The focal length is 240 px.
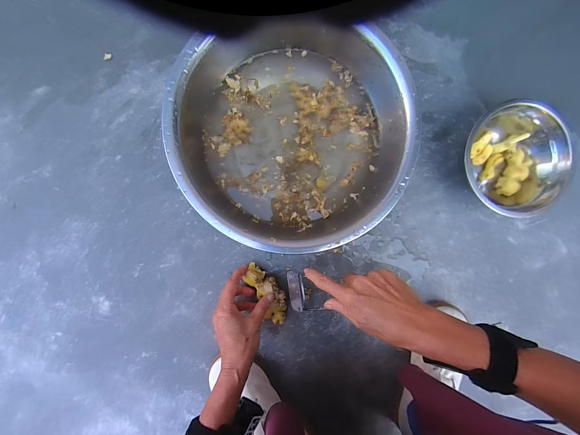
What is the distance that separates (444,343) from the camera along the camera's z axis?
0.24m

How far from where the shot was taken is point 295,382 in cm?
42.1

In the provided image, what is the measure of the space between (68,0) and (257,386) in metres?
0.67

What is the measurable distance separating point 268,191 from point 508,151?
41.1cm

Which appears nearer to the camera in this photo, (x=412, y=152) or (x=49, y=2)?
(x=412, y=152)

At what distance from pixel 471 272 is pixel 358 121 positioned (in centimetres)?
32.7

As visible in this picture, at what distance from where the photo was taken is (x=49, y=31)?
381mm

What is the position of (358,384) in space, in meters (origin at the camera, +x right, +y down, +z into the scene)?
(0.120, 0.290, 0.426)

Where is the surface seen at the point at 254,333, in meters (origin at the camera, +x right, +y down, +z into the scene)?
(-0.048, 0.157, 0.333)

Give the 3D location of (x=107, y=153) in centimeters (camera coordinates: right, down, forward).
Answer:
(-29.2, -10.2, 39.1)

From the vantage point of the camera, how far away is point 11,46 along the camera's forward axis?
1.232 ft

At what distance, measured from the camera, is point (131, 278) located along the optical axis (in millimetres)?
399

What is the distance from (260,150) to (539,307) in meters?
0.56

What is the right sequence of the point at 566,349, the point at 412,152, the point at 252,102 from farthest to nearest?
the point at 566,349, the point at 252,102, the point at 412,152

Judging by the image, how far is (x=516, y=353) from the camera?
22.7 centimetres

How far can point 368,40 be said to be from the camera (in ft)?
1.04

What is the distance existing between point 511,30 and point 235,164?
1.728 feet

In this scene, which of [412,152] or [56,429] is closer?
[412,152]

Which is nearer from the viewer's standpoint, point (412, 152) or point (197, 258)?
point (412, 152)

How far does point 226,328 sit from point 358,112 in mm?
371

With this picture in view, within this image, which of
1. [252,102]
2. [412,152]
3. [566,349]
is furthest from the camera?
[566,349]

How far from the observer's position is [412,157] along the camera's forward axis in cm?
32.2

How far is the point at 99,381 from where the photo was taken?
40.3 cm
